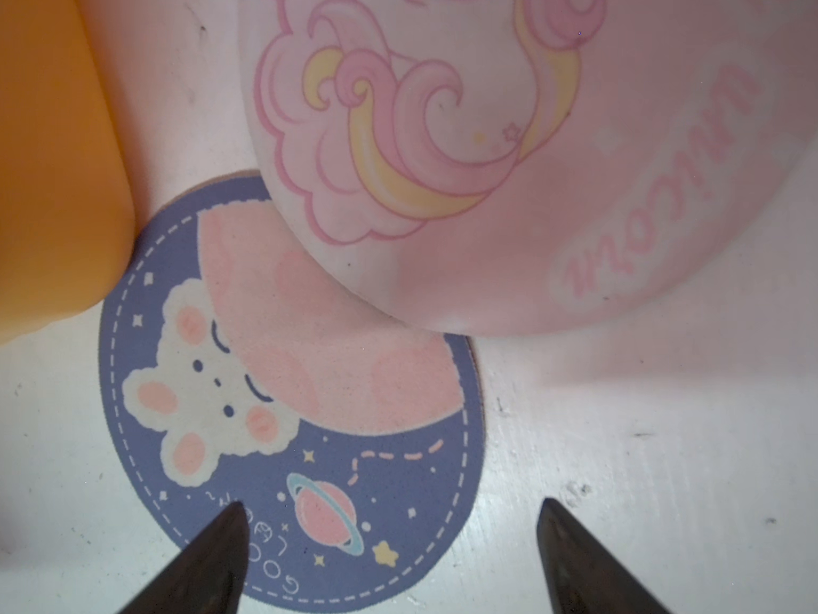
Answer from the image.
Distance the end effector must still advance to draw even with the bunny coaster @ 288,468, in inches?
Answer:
Roughly 1.9 in.
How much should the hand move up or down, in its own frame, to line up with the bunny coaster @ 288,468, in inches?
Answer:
The up/down offset of the bunny coaster @ 288,468 from the tool axis, in the tool frame, is 1.5 in down.
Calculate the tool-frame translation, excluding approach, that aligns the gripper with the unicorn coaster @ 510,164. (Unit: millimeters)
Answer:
To center the unicorn coaster @ 510,164 on the tool axis, the gripper moves 35 mm to the right and 77 mm up.
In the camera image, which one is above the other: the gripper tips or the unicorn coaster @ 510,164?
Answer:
The unicorn coaster @ 510,164 appears above the gripper tips in the camera image.
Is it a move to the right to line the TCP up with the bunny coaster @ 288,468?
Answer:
No
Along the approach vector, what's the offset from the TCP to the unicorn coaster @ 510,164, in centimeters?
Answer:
Roughly 6.1 cm ahead of the tips.
